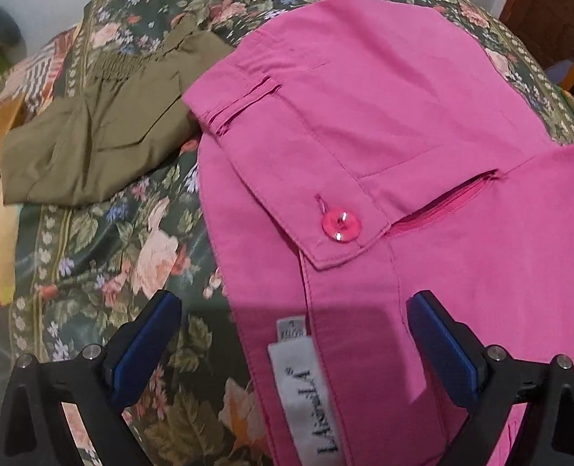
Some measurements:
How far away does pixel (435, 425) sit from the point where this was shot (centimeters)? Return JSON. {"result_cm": 7.7}
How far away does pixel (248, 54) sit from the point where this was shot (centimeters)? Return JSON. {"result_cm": 16.2}
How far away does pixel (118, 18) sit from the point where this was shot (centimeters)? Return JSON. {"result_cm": 28.7}
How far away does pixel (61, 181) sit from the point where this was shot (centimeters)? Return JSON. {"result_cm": 21.1}
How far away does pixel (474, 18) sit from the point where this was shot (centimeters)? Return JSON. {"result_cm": 25.8}
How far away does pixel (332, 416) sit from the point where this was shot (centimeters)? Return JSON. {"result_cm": 8.4}
